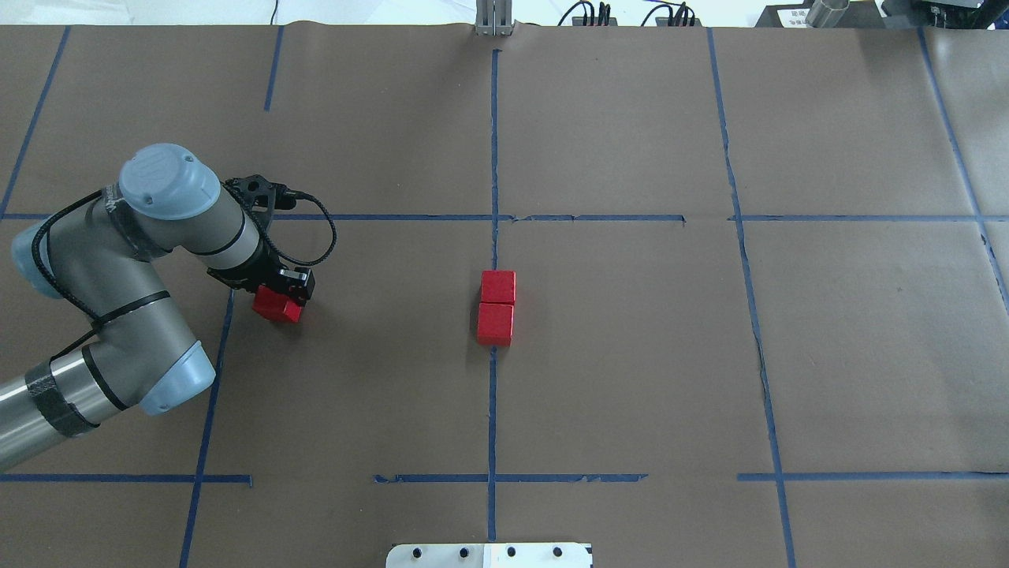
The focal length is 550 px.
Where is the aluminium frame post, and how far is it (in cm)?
(493, 17), 99.2 cm
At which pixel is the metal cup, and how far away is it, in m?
(823, 13), 1.076 m
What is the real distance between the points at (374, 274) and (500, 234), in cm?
20.8
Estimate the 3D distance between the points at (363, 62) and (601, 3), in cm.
50.3
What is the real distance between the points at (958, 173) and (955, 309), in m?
0.252
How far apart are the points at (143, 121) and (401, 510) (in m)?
0.797
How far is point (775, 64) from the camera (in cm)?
101.8
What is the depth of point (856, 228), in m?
0.895
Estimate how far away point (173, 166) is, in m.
0.524
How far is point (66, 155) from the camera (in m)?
0.932
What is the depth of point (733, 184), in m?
0.926
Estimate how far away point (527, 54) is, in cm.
101.9
